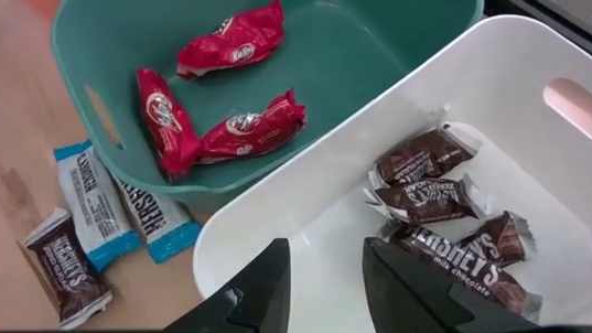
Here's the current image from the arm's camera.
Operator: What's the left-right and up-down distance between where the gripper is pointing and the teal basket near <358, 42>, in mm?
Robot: right 31; up 69
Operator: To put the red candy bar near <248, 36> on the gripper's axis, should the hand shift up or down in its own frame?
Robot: up
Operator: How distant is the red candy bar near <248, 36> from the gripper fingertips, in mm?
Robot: 196
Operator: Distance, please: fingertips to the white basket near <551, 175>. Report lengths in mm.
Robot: 169
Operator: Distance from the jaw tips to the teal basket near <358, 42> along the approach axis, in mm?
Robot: 192
